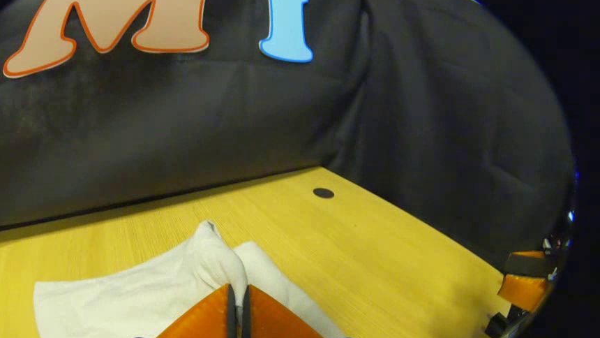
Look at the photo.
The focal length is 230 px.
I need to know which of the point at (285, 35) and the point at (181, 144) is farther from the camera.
the point at (285, 35)

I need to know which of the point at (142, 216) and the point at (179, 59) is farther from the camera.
the point at (142, 216)

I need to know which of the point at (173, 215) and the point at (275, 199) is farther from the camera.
the point at (275, 199)

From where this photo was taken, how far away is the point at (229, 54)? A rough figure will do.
34cm

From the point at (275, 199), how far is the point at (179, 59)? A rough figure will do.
36cm

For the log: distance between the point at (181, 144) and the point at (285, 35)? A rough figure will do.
35cm

